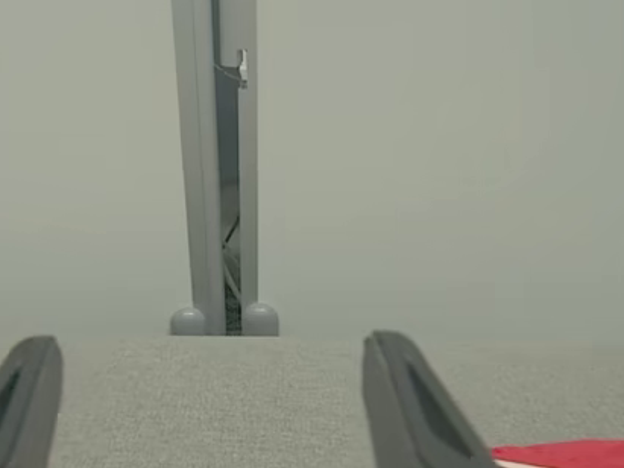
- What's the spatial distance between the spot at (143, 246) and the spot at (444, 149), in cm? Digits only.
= 30.7
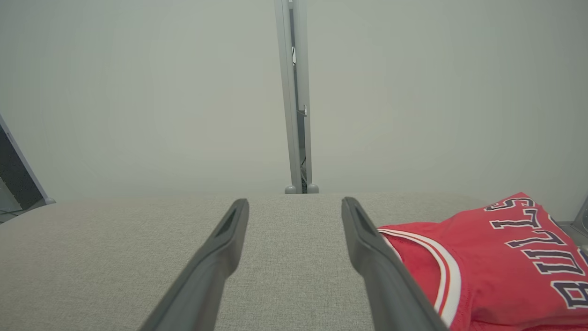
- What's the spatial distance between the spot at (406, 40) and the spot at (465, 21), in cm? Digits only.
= 14.4
